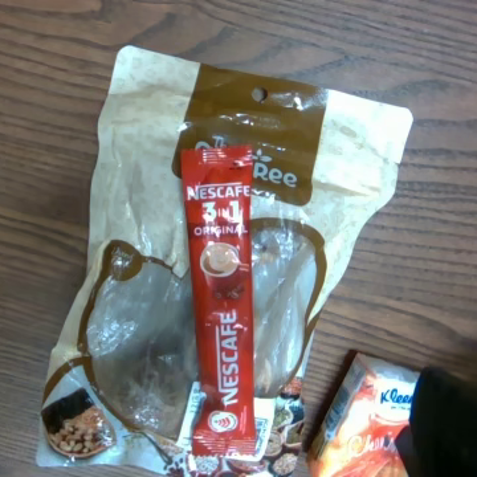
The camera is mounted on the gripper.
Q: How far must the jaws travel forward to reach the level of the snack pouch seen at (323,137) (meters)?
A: Approx. 0.147 m.
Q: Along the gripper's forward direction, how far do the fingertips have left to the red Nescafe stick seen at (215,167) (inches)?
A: The red Nescafe stick seen at (215,167) is 4.9 in ahead.
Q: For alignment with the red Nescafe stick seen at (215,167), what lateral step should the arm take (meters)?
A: About 0.018 m to the right.
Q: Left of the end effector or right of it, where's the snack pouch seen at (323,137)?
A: Right, that's it.
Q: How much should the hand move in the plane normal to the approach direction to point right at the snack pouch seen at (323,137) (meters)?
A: To center the snack pouch seen at (323,137) on the tool axis, the gripper moves 0.075 m to the right and 0.023 m up.
